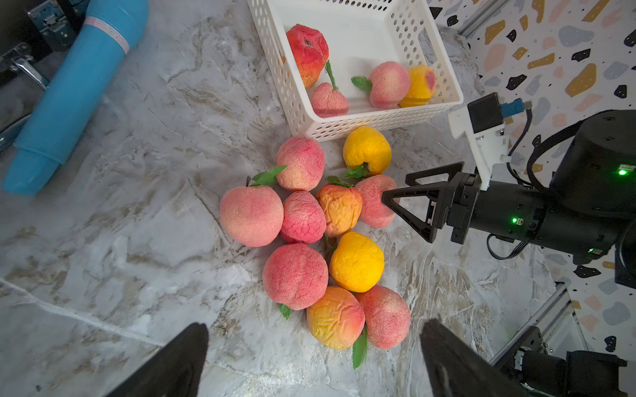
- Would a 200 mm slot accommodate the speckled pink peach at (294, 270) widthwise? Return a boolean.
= True
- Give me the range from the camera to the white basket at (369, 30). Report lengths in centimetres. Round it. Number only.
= 46
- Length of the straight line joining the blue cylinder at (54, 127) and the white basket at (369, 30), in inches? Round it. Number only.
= 20
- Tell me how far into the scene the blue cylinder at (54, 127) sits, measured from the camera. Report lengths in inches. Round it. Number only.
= 8
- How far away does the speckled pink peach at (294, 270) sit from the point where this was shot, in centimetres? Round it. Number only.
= 23
